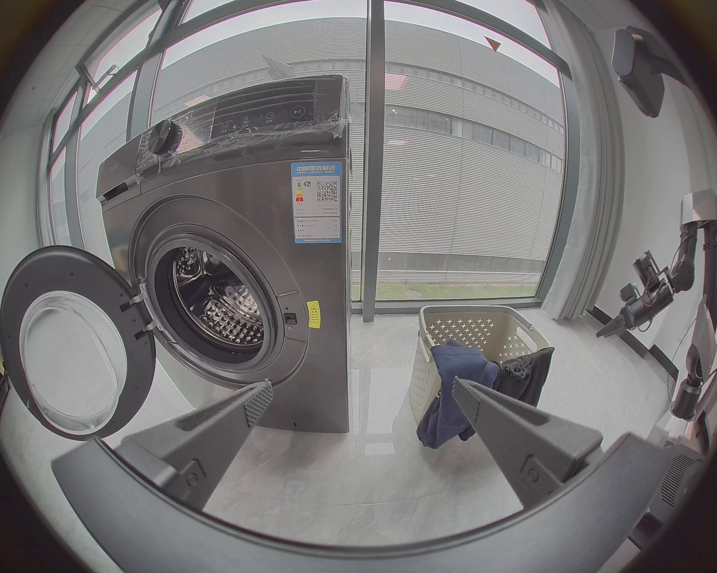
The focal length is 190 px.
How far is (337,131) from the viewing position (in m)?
0.199

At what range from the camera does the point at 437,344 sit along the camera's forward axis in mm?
656

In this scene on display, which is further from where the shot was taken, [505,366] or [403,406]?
[403,406]

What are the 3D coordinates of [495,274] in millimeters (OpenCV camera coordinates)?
(968, -88, 1200)

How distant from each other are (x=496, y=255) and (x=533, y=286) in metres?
0.576

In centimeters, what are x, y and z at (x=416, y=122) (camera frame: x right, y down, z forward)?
(30.3, -85.0, 79.5)

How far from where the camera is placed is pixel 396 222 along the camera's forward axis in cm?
102.8

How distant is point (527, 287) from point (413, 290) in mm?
1027

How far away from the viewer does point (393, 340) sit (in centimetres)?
96.7

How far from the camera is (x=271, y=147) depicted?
0.204 meters

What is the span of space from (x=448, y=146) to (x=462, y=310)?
888 mm

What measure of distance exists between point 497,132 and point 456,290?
1.045 metres

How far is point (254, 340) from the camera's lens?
43.9 centimetres

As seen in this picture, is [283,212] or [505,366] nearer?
[283,212]

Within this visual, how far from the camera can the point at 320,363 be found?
37.2cm

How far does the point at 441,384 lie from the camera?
0.351 meters

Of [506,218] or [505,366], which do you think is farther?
[506,218]

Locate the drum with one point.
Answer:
(214, 298)
